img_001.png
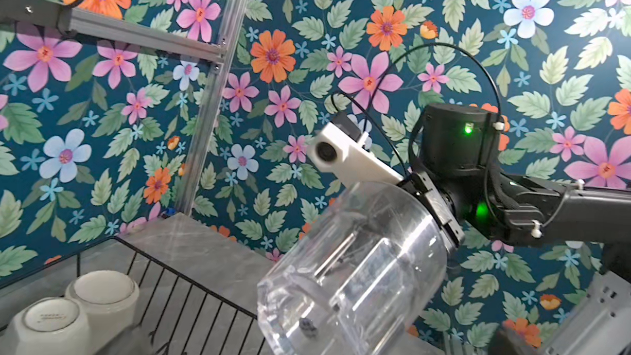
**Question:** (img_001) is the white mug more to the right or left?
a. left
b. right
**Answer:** a

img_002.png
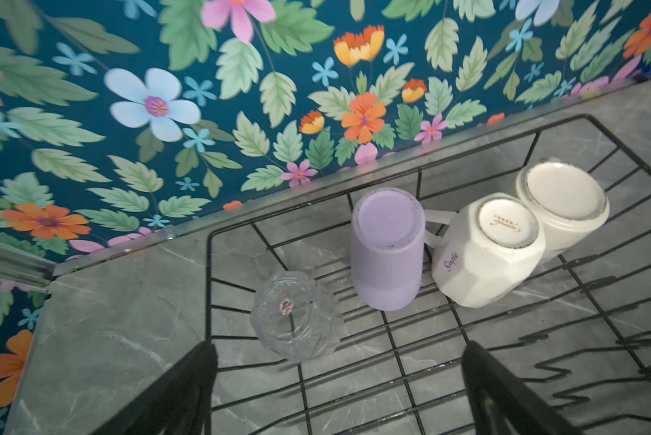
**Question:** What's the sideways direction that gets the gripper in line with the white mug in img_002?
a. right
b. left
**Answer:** a

